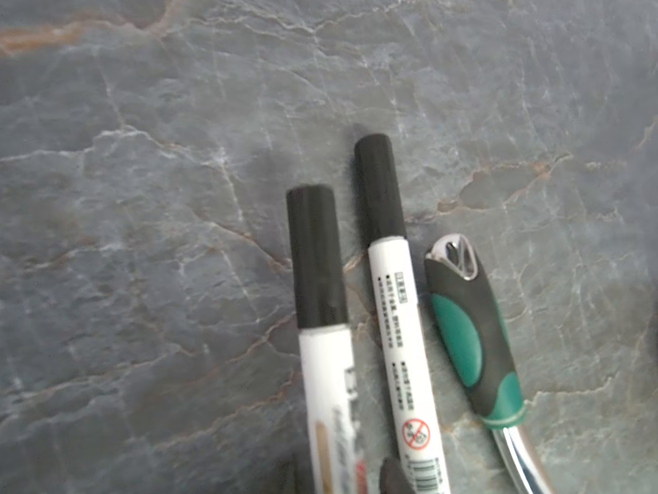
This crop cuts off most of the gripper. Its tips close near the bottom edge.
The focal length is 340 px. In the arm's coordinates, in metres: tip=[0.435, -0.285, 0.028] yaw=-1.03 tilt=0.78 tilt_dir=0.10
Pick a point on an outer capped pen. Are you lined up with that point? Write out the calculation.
Outer capped pen: pixel (323, 370)
Spot straight below the gripper: (328, 481)
Gap right in the picture ≈ -0.006 m
Gap up in the picture ≈ 0.028 m
Picture right, in the arm's axes = (cos(yaw), sin(yaw)) = (cos(-1.03), sin(-1.03)) = (0.515, -0.857)
Picture up, in the arm's axes = (-sin(yaw), cos(yaw)) = (0.857, 0.515)
Move = gap right × picture right + gap up × picture up = -0.006 × (0.515, -0.857) + 0.028 × (0.857, 0.515) = (0.021, 0.020) m
Target = tip + move = (0.435, -0.285) + (0.021, 0.020) = (0.456, -0.265) m
Length of the move = √(0.021² + 0.020²) = 0.029 m
Lined up (within 0.02 m)? 0.029 ≥ 0.02, so no
